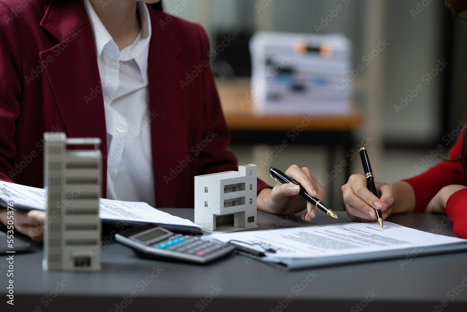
* **nearest to cam (the black calculator|the black fountain pen at (370, 179)):** The black calculator.
* **true distance the printed document at (335, 240) to the white model house at (71, 203):** 0.37 m.
* **measured depth of the white model house at (71, 203):** 0.88 m.
* **the printed document at (335, 240) distance from viewpoint:** 1.01 m.
* **camera range to the second black pen at (302, 191):** 1.14 m.
* **dist the black calculator at (172, 244) to the second black pen at (302, 191):** 0.27 m.
* **pixel (185, 127) camera distance:** 1.46 m.
* **the black fountain pen at (370, 179)–pixel (55, 76) distance:** 0.58 m.
